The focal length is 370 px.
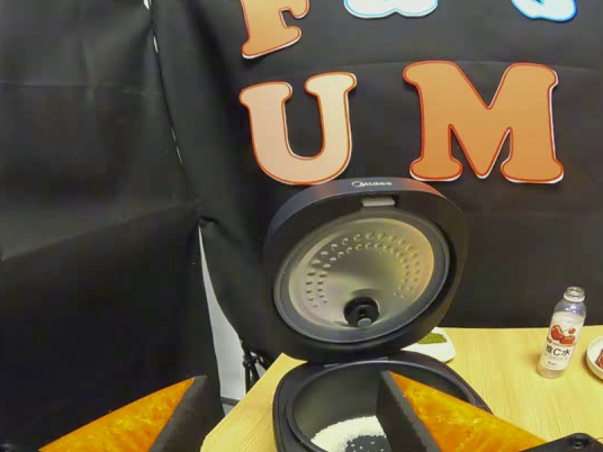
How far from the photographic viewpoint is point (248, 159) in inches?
40.04

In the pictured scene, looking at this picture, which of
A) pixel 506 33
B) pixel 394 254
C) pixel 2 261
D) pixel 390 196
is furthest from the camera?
pixel 506 33

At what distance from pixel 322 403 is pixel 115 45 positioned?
1.103 meters

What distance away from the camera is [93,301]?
27.64 inches

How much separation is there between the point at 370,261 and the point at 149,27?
1136mm

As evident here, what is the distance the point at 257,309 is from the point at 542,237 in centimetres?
88.5

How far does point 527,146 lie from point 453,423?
30.72 inches

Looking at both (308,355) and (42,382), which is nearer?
(308,355)

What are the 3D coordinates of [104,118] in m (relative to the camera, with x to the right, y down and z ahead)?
(-0.498, -0.315, 0.778)

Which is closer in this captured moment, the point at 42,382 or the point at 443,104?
the point at 42,382

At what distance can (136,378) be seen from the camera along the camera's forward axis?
792 mm

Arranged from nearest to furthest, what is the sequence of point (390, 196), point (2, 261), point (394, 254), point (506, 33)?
point (390, 196) → point (394, 254) → point (2, 261) → point (506, 33)

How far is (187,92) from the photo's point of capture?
99.1 centimetres

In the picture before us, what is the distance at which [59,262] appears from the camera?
625mm

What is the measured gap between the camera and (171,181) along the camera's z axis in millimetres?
1006

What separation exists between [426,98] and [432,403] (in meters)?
0.789

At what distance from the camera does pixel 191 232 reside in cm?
106.3

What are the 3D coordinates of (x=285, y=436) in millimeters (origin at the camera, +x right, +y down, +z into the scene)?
(-13, 248, 313)

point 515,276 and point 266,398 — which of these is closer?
point 266,398

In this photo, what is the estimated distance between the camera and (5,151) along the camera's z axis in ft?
1.704

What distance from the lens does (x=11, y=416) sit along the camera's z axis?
45.1cm

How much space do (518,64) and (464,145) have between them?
266 mm

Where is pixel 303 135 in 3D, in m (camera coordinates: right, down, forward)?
(0.006, -0.268, 0.908)
